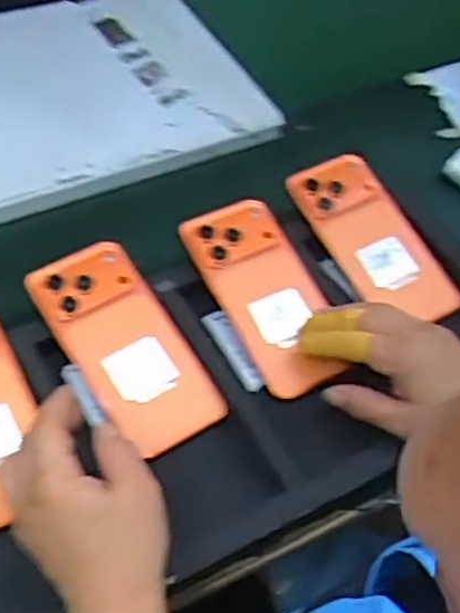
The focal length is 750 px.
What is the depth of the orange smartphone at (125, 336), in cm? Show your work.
Edges: (65, 256), (189, 438)
Physical size parallel to the image plane: about 16.1 cm
Size in pixels = sqrt((189 - 65)^2 + (438 - 256)^2) = 220 px
Distance = focal length * physical size / size in pixels = 750 * 16.1 / 220 = 54.9 cm
